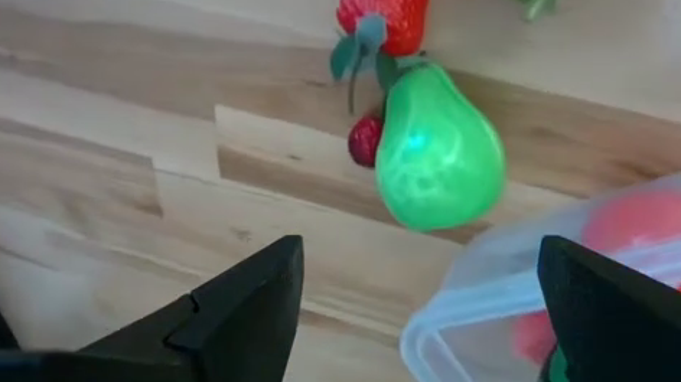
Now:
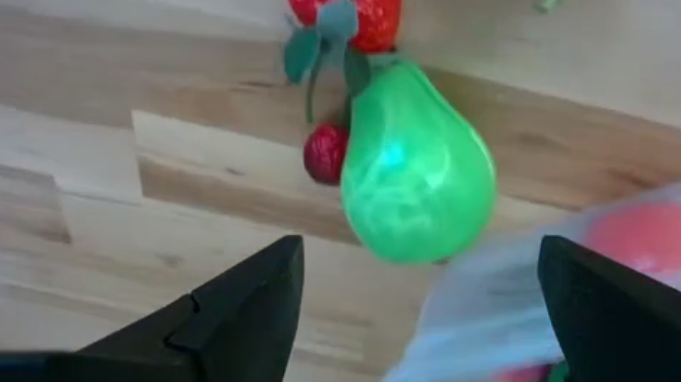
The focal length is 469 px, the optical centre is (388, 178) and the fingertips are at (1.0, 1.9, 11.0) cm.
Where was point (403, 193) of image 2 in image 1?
[421, 169]
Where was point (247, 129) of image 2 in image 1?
[304, 120]
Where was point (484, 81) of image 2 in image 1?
[503, 82]
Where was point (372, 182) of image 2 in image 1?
[397, 160]
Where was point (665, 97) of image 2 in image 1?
[660, 94]
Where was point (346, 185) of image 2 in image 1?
[379, 164]
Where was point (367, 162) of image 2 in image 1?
[394, 145]
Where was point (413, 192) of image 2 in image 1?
[429, 168]
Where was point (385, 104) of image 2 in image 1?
[410, 98]
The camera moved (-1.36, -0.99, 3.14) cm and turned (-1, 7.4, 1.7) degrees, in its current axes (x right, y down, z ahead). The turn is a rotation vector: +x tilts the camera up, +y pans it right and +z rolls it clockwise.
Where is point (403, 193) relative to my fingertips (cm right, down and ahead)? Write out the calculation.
In image 1: (421, 169)
Lens distortion: small
With the camera's turn undone = (421, 169) rotated by (1, -7.4, -1.7) degrees = (360, 161)
Shift in x = 360 - 403 = -43 px
Pixels from centre = 360 - 388 = -28 px
Depth = (focal length * move right - pixels from centre * move ahead) / shift = (469 * (-1.36) - (-28) * 3.14) / (-43) = (-637.84 - (-87.92)) / (-43) = -549.92 / (-43) = 12.8 cm
Right of the camera = (x - centre x) * depth / focal length = (403 - 388) * 12.8 / 469 = 0.4 cm
Down from the camera = (y - centre y) * depth / focal length = (193 - 178) * 12.8 / 469 = 0.4 cm
Offset = (right, down, depth) - fingertips = (0.4, 0.4, 12.8) - (1.0, 1.9, 11.0) = (-0.6, -1.5, 1.8) cm
Is that point where the fingertips would close? no
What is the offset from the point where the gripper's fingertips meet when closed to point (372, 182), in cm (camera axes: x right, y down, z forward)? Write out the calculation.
In image 1: (397, 160)
Lens distortion: small
With the camera's turn undone = (397, 160) rotated by (1, -7.4, -1.7) degrees = (336, 152)
Shift in x = 336 - 372 = -36 px
Pixels from centre = 336 - 388 = -52 px
Depth = (focal length * move right - pixels from centre * move ahead) / shift = (469 * (-1.36) - (-52) * 3.14) / (-36) = (-637.84 - (-163.28)) / (-36) = -474.56 / (-36) = 13.2 cm
Right of the camera = (x - centre x) * depth / focal length = (372 - 388) * 13.2 / 469 = -0.5 cm
Down from the camera = (y - centre y) * depth / focal length = (182 - 178) * 13.2 / 469 = 0.1 cm
Offset = (right, down, depth) - fingertips = (-0.5, 0.1, 13.2) - (1.0, 1.9, 11.0) = (-1.5, -1.8, 2.2) cm
Is that point where the fingertips would close? no
